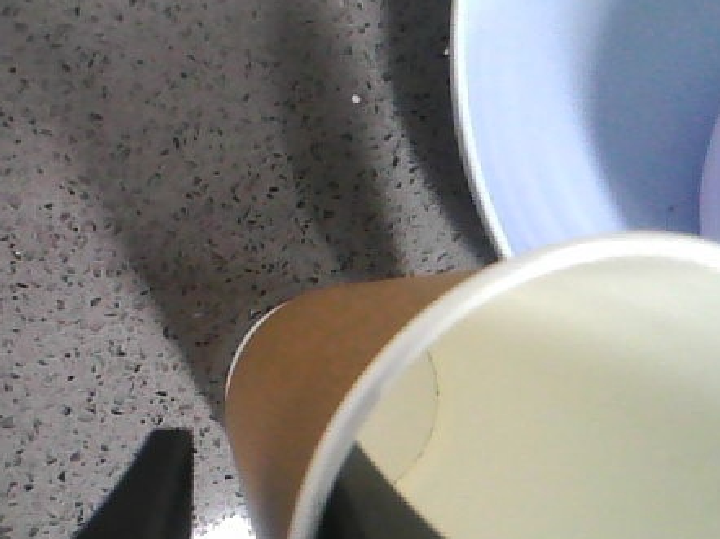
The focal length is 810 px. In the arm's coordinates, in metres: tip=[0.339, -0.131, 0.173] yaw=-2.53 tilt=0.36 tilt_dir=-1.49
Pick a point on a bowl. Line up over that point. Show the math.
Bowl: at (606, 33)
Going straight down, the gripper lands at: (252, 475)
Offset right in the picture ≈ 0.109 m
Offset up in the picture ≈ 0.088 m
Picture right, in the arm's axes = (cos(yaw), sin(yaw)) = (cos(-2.53), sin(-2.53)) = (-0.819, -0.574)
Picture up, in the arm's axes = (-sin(yaw), cos(yaw)) = (0.574, -0.819)
Move = offset right * picture right + offset up * picture up = 0.109 * (-0.819, -0.574) + 0.088 * (0.574, -0.819) = (-0.039, -0.135) m
New position = tip + move = (0.339, -0.131) + (-0.039, -0.135) = (0.300, -0.266) m
Distance to move = sqrt((-0.039)^2 + (-0.135)^2) = 0.141 m
Lined up before moving (within 0.02 m)? 0.141 >= 0.02, so no
